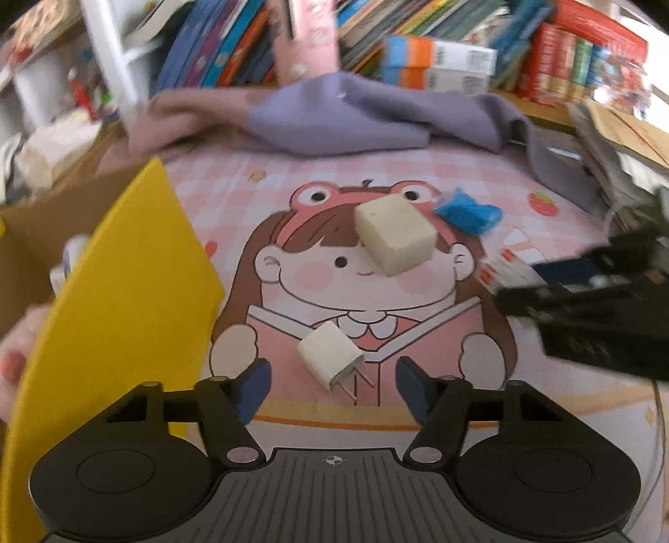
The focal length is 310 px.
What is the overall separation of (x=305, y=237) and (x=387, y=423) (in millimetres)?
156

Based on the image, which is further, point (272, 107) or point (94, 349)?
point (272, 107)

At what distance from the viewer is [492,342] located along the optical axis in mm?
187

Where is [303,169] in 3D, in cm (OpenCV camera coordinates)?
(-3.4, -12.5, 30.9)

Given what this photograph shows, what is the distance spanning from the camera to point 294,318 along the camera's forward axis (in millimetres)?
207

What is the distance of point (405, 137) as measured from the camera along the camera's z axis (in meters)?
0.31

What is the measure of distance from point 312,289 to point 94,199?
0.16 metres

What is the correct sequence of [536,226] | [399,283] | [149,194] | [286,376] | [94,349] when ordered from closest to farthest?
[94,349]
[149,194]
[286,376]
[399,283]
[536,226]

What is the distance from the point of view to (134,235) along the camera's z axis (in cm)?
12.0

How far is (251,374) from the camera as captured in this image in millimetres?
112

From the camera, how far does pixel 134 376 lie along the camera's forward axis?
0.12 metres

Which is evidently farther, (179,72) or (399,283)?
(179,72)

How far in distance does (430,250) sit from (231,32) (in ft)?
1.45

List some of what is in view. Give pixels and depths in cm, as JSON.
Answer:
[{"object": "charger plug", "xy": [330, 360], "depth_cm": 16.4}]

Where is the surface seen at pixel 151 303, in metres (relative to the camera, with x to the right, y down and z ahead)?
(-0.092, 0.007, 0.136)

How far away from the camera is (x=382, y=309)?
0.680 ft

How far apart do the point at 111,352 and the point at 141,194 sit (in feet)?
0.24

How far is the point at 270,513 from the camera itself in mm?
44
